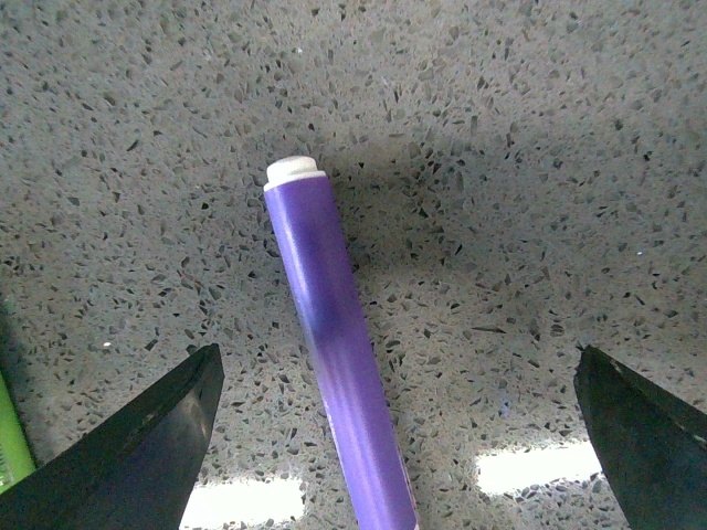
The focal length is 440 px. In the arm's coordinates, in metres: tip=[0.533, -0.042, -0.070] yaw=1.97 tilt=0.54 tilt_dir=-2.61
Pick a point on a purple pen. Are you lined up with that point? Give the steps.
Purple pen: pixel (298, 190)
Going straight down, the gripper lands at: (390, 354)
Offset right in the picture ≈ -0.022 m
Offset up in the picture ≈ 0.038 m
Picture right, in the arm's axes = (cos(yaw), sin(yaw)) = (cos(1.97), sin(1.97)) = (-0.389, 0.921)
Picture up, in the arm's axes = (-sin(yaw), cos(yaw)) = (-0.921, -0.389)
Move = offset right * picture right + offset up * picture up = -0.022 * (-0.389, 0.921) + 0.038 * (-0.921, -0.389) = (-0.026, -0.035) m
Target = tip + move = (0.533, -0.042) + (-0.026, -0.035) = (0.507, -0.077) m
Length of the move = sqrt((-0.026)^2 + (-0.035)^2) = 0.044 m
Lined up (within 0.02 m)? 0.044 >= 0.02, so no
